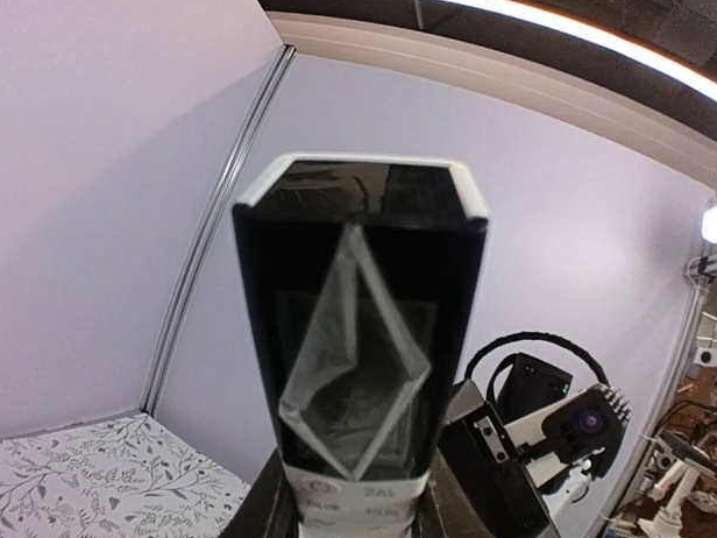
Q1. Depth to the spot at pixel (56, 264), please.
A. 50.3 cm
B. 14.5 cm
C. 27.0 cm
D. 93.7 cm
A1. A

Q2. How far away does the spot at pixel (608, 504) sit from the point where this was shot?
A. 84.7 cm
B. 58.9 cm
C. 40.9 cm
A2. B

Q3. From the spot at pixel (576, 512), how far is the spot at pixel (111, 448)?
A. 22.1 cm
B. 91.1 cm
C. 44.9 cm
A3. B

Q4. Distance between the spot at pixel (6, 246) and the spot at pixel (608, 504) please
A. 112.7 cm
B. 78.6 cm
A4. A

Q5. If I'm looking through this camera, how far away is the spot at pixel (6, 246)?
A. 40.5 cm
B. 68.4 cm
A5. A

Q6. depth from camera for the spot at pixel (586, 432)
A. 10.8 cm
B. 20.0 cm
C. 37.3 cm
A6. B

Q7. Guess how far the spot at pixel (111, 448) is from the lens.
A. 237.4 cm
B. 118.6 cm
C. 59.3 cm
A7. C

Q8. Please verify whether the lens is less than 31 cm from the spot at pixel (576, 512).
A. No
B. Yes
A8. A

